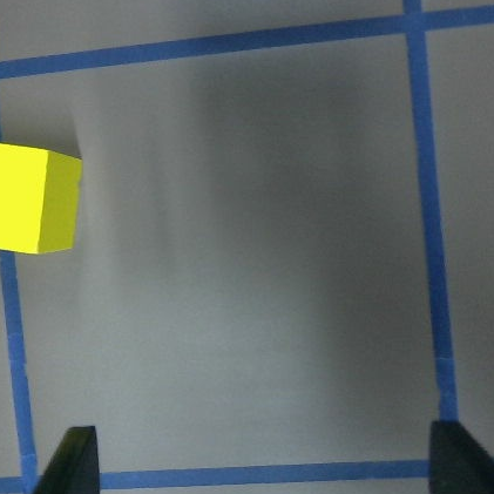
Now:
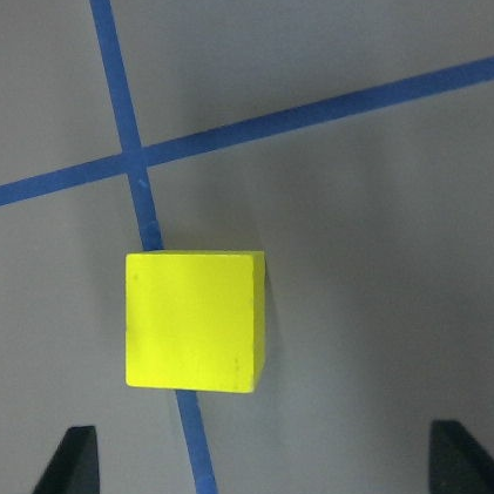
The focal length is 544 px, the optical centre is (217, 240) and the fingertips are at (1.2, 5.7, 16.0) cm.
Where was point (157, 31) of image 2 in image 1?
out of view
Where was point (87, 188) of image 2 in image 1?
out of view
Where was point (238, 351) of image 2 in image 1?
[27, 221]
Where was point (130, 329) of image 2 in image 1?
out of view
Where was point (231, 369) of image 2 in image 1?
[21, 234]
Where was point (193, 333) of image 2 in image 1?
out of view
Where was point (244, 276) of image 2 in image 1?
[38, 164]
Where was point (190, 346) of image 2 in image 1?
out of view
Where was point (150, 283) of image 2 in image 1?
out of view
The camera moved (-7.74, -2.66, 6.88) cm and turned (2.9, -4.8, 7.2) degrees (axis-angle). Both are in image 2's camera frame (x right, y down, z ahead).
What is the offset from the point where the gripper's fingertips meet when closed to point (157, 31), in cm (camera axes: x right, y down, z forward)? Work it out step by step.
Match in image 1: out of view, so can't triangulate
Estimated depth ≈ 25.8 cm
Right of the camera = (x - centre x) × depth / focal length = (157 - 217) × 25.8 / 544 = -2.8 cm
Down from the camera = (y - centre y) × depth / focal length = (31 - 240) × 25.8 / 544 = -9.9 cm
Offset = (right, down, depth) - fingertips = (-2.8, -9.9, 25.8) - (1.2, 5.7, 16.0) = (-4.0, -15.6, 9.8) cm
Between the fingers? no
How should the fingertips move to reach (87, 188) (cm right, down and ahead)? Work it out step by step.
Match in image 1: out of view, so can't triangulate
Estimated depth ≈ 26.4 cm
Right of the camera = (x - centre x) × depth / focal length = (87 - 217) × 26.4 / 544 = -6.3 cm
Down from the camera = (y - centre y) × depth / focal length = (188 - 240) × 26.4 / 544 = -2.5 cm
Offset = (right, down, depth) - fingertips = (-6.3, -2.5, 26.4) - (1.2, 5.7, 16.0) = (-7.5, -8.2, 10.4) cm
Between the fingers? no
